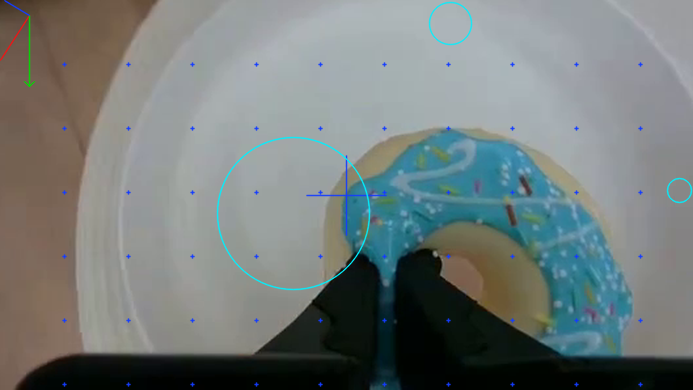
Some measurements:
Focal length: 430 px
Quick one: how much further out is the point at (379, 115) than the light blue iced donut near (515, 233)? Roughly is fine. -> 7 centimeters
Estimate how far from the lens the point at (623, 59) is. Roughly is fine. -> 16 centimeters
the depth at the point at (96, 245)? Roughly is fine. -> 17 centimeters
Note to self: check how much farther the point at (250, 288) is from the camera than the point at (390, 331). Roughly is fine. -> 6 centimeters
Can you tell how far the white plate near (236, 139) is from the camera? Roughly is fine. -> 17 centimeters
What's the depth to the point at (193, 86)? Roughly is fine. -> 18 centimeters
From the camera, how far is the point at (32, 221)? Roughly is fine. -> 19 centimeters
